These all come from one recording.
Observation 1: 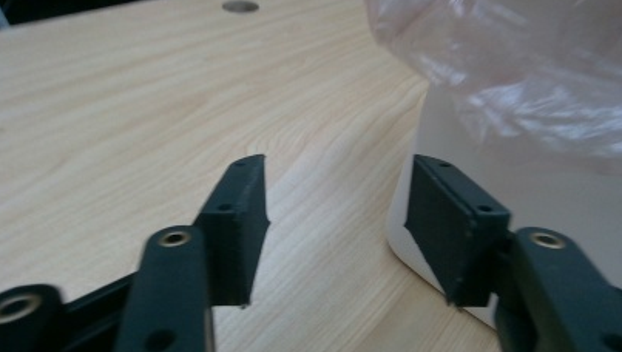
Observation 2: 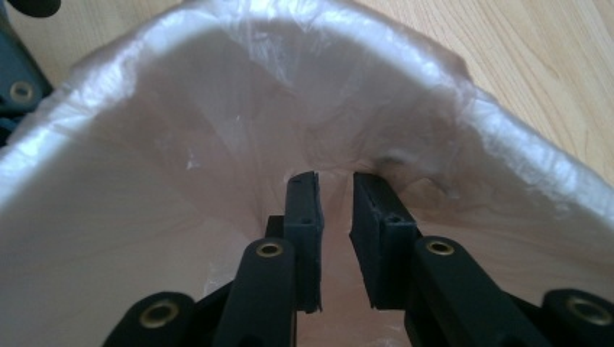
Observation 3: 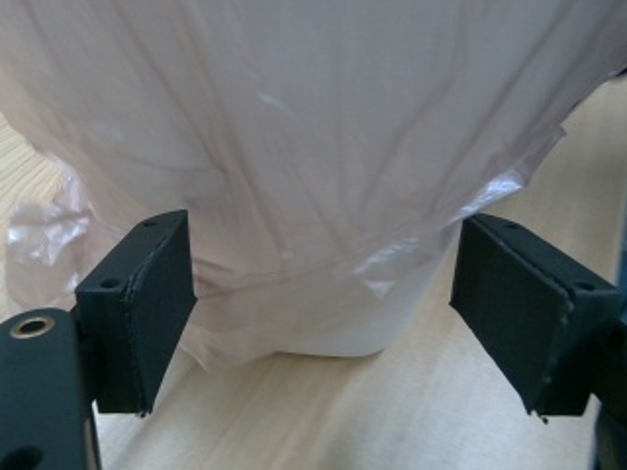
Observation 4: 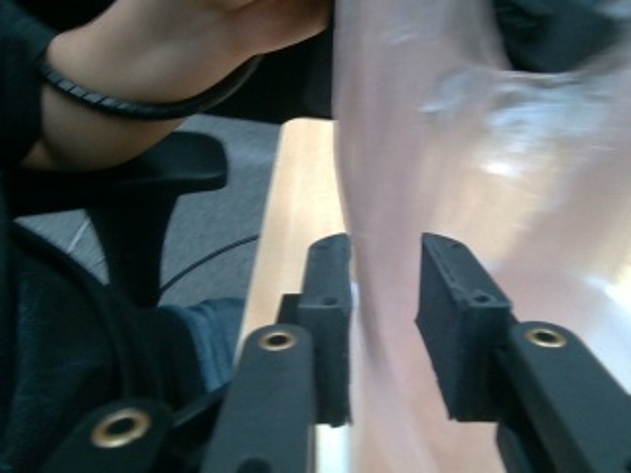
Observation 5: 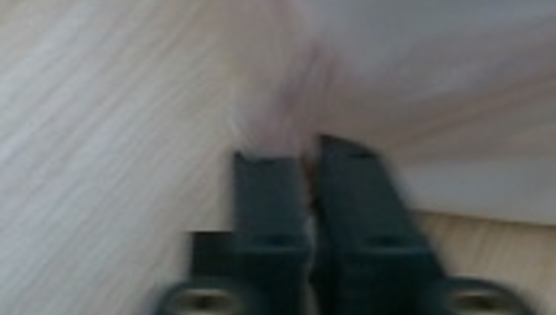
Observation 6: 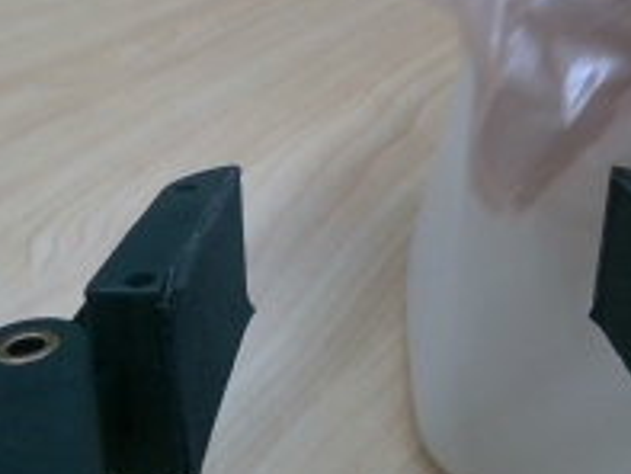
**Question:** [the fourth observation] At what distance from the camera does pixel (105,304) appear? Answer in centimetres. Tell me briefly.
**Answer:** Around 29.4 cm.

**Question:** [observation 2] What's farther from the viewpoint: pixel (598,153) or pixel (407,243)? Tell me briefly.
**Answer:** Pixel (598,153) is further.

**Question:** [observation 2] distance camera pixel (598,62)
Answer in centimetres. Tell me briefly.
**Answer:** Depth: 23.3 cm.

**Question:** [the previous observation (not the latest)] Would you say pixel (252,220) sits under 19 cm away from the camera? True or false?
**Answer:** True

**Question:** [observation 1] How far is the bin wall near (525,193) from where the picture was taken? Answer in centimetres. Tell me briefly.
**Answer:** The camera is 13.3 cm from the bin wall near (525,193).

